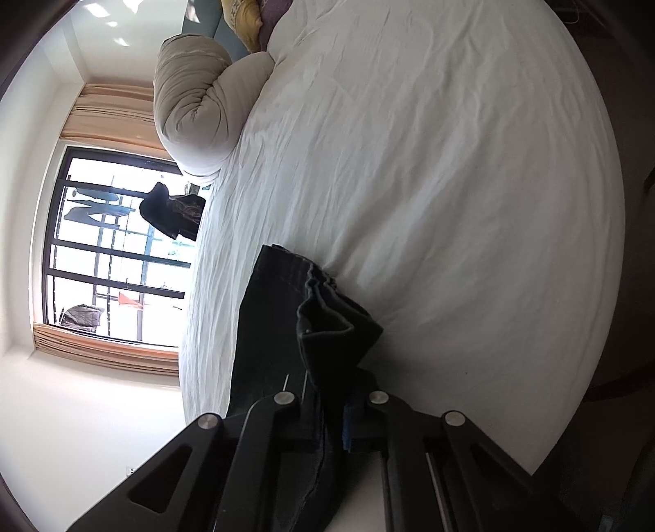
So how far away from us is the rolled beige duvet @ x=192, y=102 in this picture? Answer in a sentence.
That's 57.5 centimetres.
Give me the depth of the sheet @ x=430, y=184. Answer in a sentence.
That's 10.6 centimetres.
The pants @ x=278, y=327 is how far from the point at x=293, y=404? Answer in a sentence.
It's about 12.3 centimetres.
